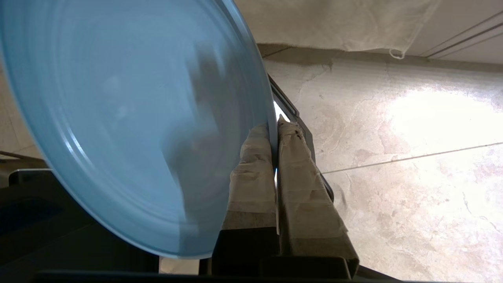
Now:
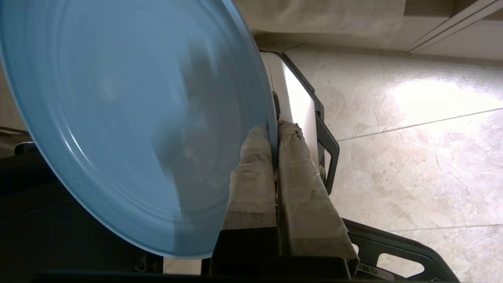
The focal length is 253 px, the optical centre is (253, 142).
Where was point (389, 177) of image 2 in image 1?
[400, 220]
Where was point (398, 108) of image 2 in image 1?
[412, 131]
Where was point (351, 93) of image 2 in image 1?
[349, 111]
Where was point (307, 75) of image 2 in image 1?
[293, 88]
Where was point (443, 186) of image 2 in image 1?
[474, 234]
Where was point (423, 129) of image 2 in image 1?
[446, 159]
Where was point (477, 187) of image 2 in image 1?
out of view
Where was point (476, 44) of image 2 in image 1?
out of view
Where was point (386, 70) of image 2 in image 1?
[396, 81]
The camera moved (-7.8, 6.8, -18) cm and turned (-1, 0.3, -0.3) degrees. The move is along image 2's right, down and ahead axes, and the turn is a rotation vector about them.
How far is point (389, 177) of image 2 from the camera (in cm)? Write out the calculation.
Same point in image 1: (400, 220)
Lens distortion: small
With the camera's turn undone = (400, 220) rotated by (1, -0.3, 0.3) degrees = (397, 216)
Parallax in y = 216 − 177 = 39 px
Pixels from centre = 216 − 142 = 74 px
Depth = (focal length × move down − pixels from centre × move ahead) / parallax = (253 × 6.8 − 74 × (-18)) / 39 = (1720.4 − (-1332)) / 39 = 3052.4 / 39 = 78.3 cm
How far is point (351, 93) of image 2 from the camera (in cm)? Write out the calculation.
Same point in image 1: (349, 111)
Lens distortion: small
With the camera's turn undone = (349, 111) rotated by (1, -0.3, 0.3) degrees = (348, 107)
Parallax in y = 107 − 93 = 14 px
Pixels from centre = 107 − 142 = -35 px
Depth = (focal length × move down − pixels from centre × move ahead) / parallax = (253 × 6.8 − (-35) × (-18)) / 14 = (1720.4 − 630) / 14 = 1090.4 / 14 = 77.9 cm
